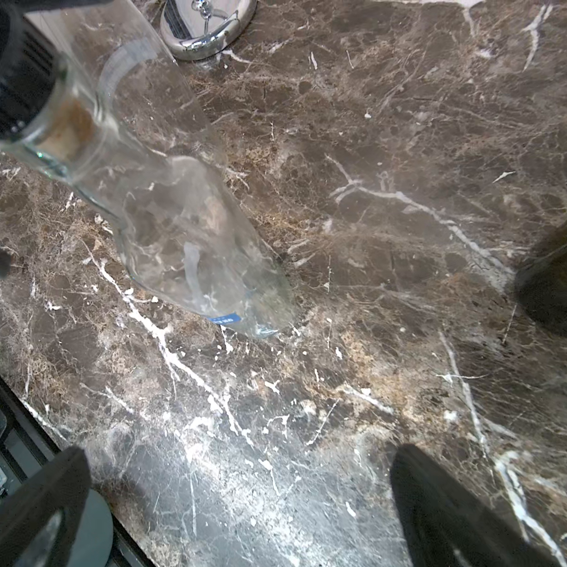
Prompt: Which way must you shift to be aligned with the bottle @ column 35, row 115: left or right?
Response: left

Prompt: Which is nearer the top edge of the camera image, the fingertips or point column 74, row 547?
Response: the fingertips

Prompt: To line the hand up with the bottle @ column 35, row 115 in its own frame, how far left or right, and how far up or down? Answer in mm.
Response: 50 to the left, then 87 up

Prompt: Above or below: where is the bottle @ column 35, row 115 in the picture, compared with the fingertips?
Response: above

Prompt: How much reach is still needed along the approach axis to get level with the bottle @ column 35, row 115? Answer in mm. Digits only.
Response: 21

